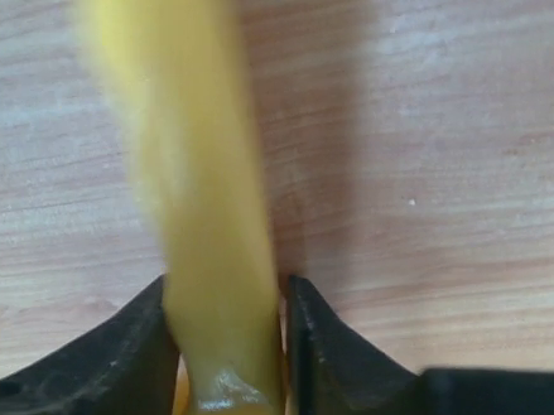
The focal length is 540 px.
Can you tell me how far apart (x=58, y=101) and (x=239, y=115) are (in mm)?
44

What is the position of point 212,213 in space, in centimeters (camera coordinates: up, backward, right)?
(-0.1, -11.4, -1.4)

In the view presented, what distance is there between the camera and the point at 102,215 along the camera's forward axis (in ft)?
0.460

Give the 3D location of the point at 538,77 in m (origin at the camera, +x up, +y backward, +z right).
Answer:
(0.027, -0.117, 0.055)

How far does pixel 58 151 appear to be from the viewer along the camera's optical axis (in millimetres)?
131

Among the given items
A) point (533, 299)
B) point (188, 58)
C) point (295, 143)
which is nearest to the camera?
point (188, 58)

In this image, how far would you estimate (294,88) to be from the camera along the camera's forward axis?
12.0cm

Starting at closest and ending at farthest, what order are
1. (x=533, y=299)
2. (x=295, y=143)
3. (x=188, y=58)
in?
(x=188, y=58) < (x=295, y=143) < (x=533, y=299)

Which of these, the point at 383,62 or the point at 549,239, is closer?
the point at 383,62

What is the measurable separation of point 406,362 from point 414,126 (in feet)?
0.253

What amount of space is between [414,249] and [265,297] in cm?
4.3

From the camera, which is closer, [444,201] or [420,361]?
[444,201]

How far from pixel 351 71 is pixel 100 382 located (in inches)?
3.14

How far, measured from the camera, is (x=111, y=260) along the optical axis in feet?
0.487

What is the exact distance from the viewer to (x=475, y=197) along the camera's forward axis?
0.133 metres

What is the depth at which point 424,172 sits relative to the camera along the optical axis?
0.130 metres

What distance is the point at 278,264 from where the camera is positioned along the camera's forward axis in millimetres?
145

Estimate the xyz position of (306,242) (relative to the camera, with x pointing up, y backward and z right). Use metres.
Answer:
(-0.009, -0.142, 0.007)

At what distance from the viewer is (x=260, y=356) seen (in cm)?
12.5

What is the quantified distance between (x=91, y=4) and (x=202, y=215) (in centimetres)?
4.9

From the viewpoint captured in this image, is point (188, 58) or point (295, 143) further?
point (295, 143)

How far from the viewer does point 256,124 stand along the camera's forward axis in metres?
0.124

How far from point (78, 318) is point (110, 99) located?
7.4cm
